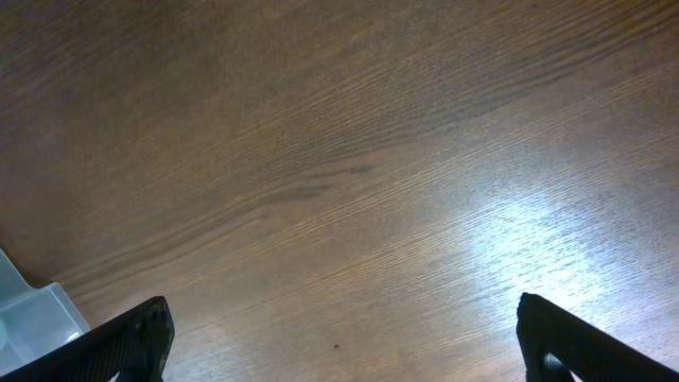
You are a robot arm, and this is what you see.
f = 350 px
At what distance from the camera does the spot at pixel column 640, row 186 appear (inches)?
Depth: 10.9 inches.
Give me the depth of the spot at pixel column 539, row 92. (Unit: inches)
10.3 inches from the camera.
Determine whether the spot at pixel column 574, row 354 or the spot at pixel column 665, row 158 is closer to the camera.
I'd say the spot at pixel column 574, row 354.
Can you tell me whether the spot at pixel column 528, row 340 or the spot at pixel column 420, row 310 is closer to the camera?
I'd say the spot at pixel column 528, row 340.
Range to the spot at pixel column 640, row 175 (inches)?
10.8 inches or so.
